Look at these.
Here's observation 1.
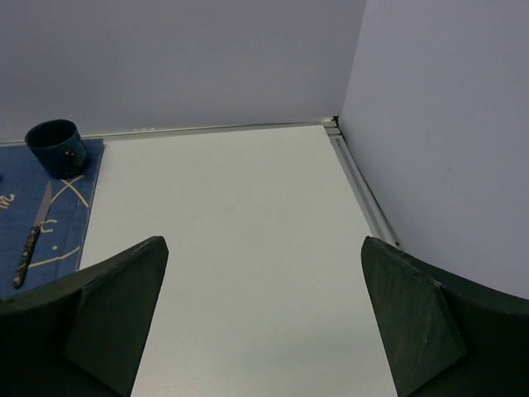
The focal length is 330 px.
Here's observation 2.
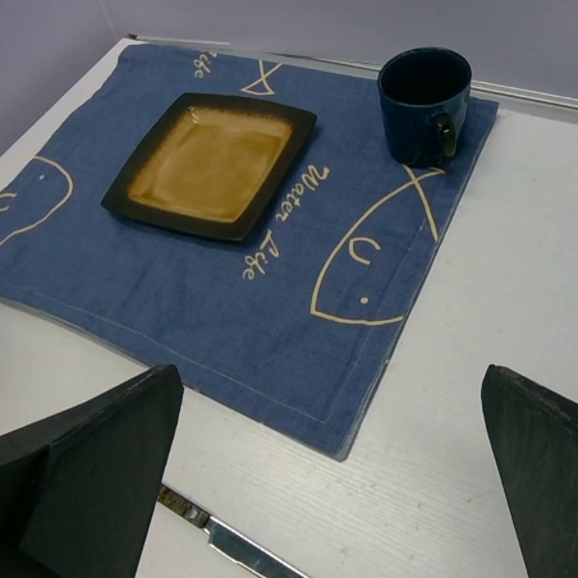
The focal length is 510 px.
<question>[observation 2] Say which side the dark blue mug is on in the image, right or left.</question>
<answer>right</answer>
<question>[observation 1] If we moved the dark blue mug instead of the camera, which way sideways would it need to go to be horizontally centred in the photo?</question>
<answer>right</answer>
